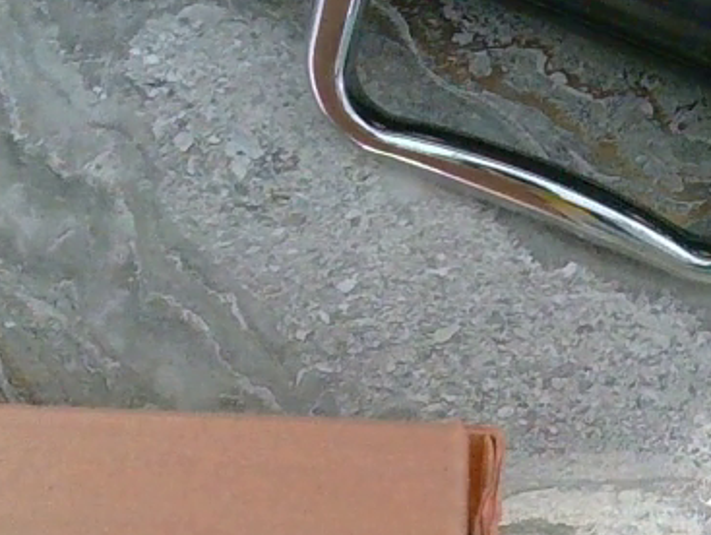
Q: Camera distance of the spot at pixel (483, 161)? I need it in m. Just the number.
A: 0.151
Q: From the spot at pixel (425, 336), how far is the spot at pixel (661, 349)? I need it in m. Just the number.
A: 0.050
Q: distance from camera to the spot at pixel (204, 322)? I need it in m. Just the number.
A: 0.161
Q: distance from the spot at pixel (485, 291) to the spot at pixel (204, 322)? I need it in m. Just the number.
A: 0.058
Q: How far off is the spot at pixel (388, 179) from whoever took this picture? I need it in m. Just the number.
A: 0.162
